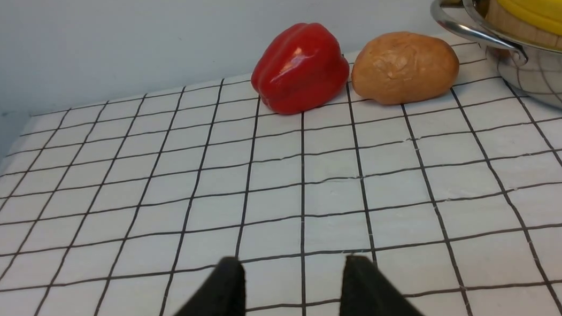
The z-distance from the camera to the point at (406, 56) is 16.4 in.
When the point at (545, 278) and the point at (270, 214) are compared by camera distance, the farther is the point at (270, 214).
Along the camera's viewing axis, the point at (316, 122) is 18.0 in out.
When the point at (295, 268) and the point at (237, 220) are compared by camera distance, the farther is the point at (237, 220).
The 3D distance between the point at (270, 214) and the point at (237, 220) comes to 1.0 in.
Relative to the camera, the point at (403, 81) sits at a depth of 16.6 in.
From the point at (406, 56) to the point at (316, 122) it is 3.9 in.
